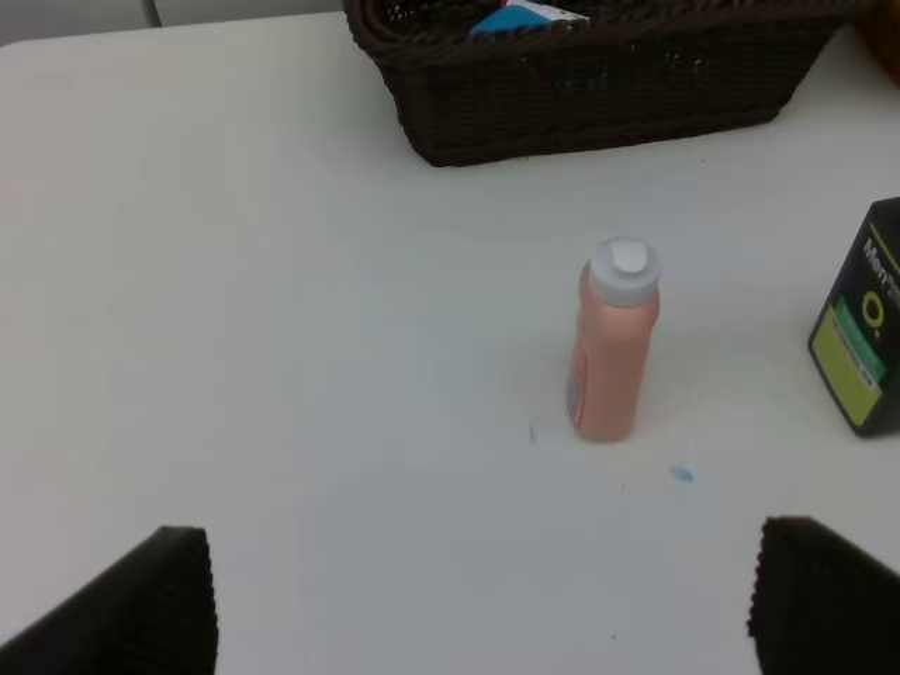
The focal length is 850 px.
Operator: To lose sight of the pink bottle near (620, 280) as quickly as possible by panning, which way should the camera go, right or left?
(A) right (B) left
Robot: B
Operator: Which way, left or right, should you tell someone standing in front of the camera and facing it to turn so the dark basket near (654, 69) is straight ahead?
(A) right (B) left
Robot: B
